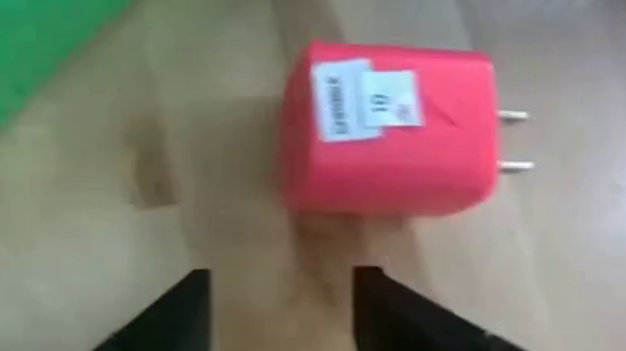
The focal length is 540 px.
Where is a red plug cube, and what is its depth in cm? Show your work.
Pixel: (393, 106)
Edge pixels: (387, 213), (395, 48)
Size in the image = √((395 - 387)² + (213 - 48)²) = 165 px
Physical size ≈ 3.5 cm
Distance from the camera = focal length · physical size / size in the image = 540 · 3.5 / 165 = 11.5 cm
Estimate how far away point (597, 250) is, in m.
0.14
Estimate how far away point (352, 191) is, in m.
0.11
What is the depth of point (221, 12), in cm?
14.3
